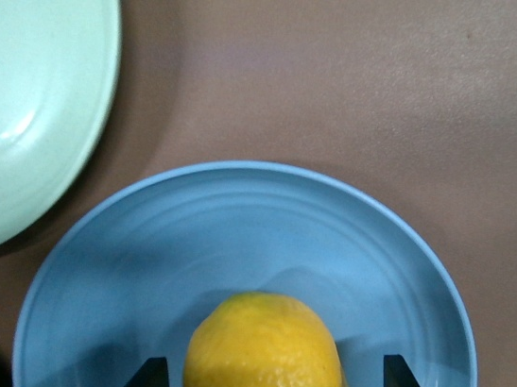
(1) How much lateral travel brings the tool tip in line with the mint-green plate at (58, 47) in centimetres?
Solution: Left 8.6 centimetres.
(2) How distant is the blue plate at (197, 235) from the gripper fingertips in centimetres?
Solution: About 6.6 centimetres.
(3) From the camera, how far is the mint-green plate at (58, 47) in centimetres?
Solution: About 14.4 centimetres.
